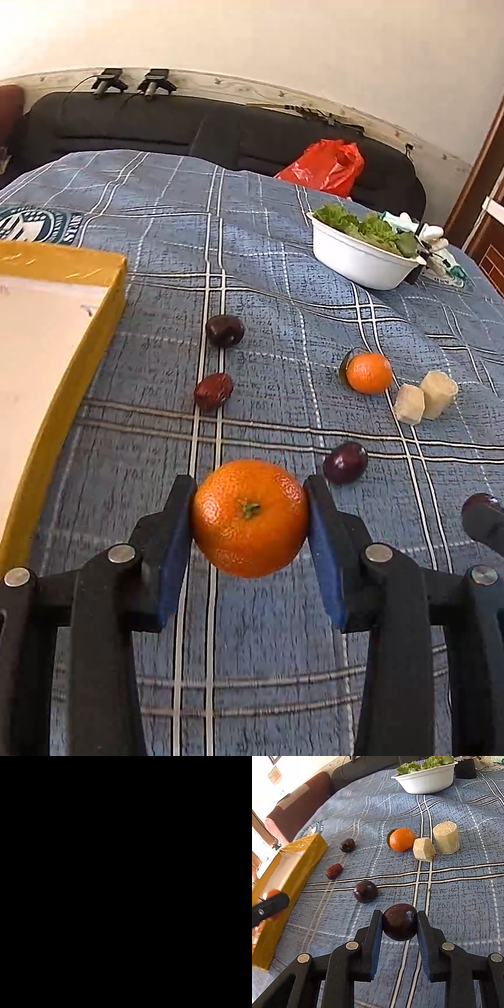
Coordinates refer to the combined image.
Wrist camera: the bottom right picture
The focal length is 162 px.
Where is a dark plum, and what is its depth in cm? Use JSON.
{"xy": [399, 925], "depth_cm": 10.8}
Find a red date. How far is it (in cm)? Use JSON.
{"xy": [333, 871], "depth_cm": 25.3}
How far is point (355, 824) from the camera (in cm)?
34.3
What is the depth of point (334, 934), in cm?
18.5
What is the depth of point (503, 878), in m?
0.144
